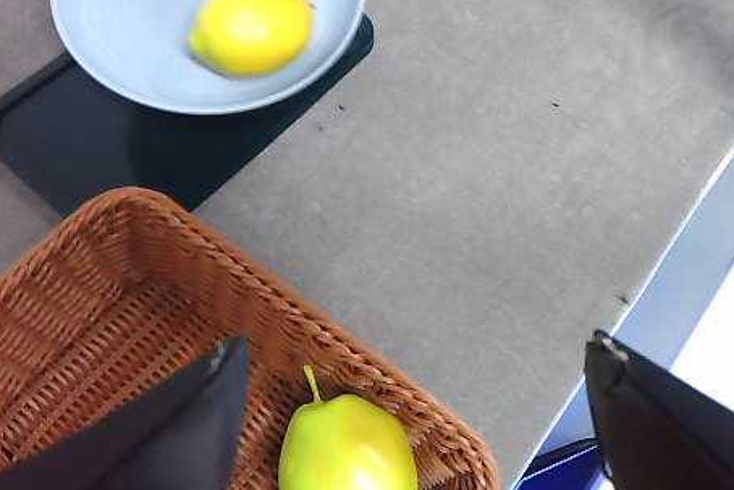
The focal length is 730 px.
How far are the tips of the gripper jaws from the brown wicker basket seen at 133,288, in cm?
About 38.7 centimeters from the brown wicker basket seen at 133,288.

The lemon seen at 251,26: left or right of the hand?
I'm going with left.

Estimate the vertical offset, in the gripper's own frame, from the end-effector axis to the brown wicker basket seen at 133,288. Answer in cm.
The TCP, moving up or down in gripper coordinates to center on the brown wicker basket seen at 133,288, needs to go 14.1 centimeters down.

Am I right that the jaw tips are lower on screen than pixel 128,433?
No.

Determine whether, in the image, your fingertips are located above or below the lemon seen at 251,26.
The fingertips appear below the lemon seen at 251,26 in the image.

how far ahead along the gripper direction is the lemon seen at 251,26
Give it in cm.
I'd say 41.6 centimeters.

